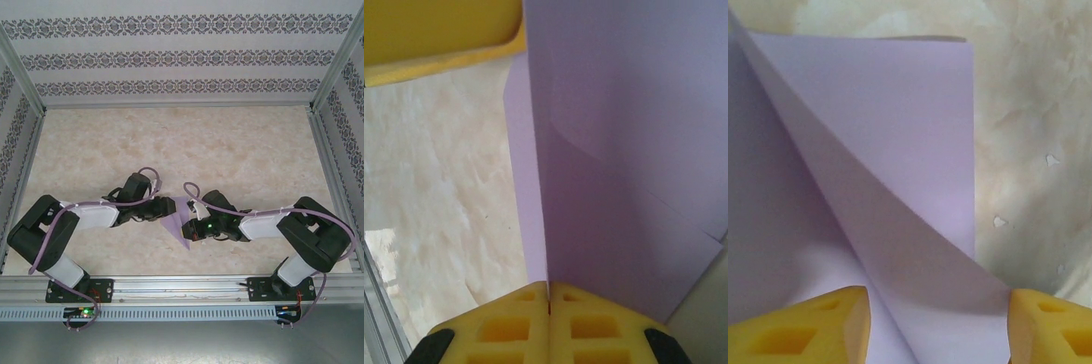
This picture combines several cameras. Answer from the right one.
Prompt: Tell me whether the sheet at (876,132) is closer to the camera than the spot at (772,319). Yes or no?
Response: No.

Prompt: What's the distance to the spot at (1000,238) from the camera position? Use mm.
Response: 168 millimeters.

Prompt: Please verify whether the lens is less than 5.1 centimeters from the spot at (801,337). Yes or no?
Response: No.

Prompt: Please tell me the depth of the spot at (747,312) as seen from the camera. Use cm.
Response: 9.5 centimeters.

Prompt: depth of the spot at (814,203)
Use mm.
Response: 102 millimeters.

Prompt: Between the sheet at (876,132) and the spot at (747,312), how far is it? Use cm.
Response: 5.9 centimeters.

